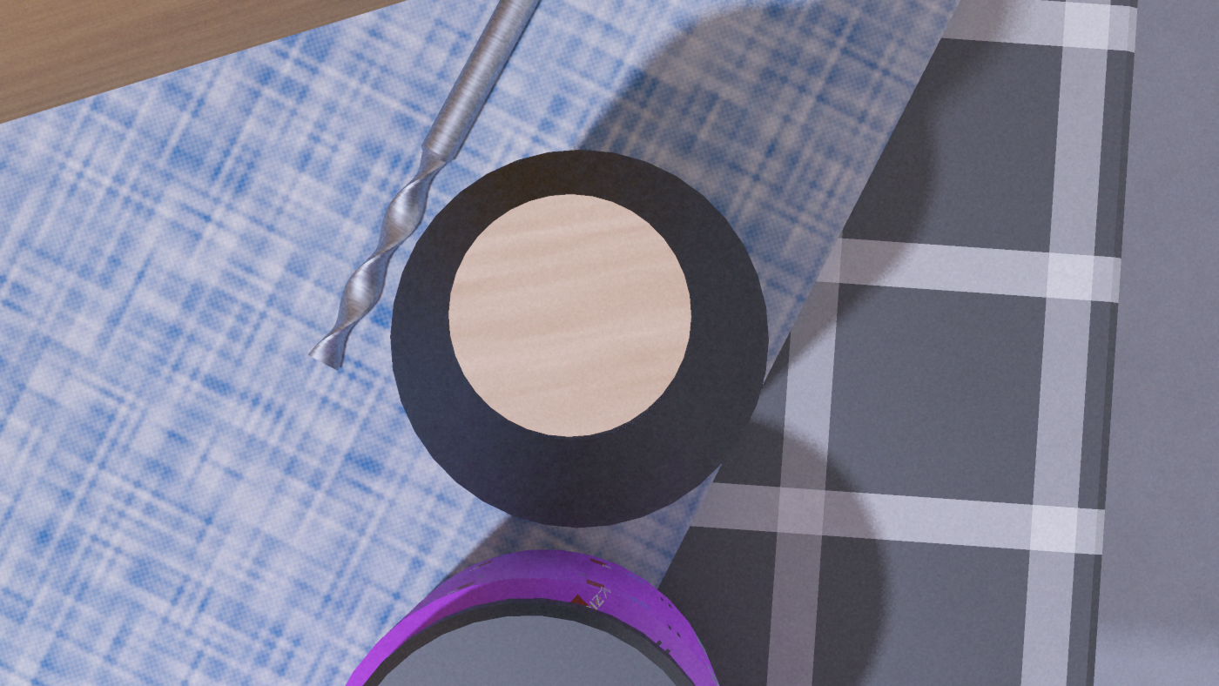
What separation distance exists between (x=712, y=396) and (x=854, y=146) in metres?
0.172

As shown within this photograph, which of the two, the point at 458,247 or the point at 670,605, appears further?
the point at 670,605

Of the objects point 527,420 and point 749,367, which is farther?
point 749,367

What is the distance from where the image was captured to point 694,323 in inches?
15.30

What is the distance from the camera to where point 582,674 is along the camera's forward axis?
43.4 centimetres

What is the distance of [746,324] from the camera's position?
41.3 cm

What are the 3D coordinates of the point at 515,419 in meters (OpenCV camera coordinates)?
(-0.012, 0.009, 0.331)

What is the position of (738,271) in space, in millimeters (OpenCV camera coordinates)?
(20, -11, 416)

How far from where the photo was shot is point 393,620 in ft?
1.840

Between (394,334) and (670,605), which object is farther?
(670,605)

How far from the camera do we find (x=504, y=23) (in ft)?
1.828

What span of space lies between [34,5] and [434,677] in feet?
0.444

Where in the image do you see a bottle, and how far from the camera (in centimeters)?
(579, 339), 33.1 centimeters

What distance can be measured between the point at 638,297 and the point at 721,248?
83mm

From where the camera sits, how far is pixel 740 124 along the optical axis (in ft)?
1.849

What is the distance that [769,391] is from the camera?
564 mm

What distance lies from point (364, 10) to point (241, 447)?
0.095m

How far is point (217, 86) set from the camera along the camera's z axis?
22.21 inches
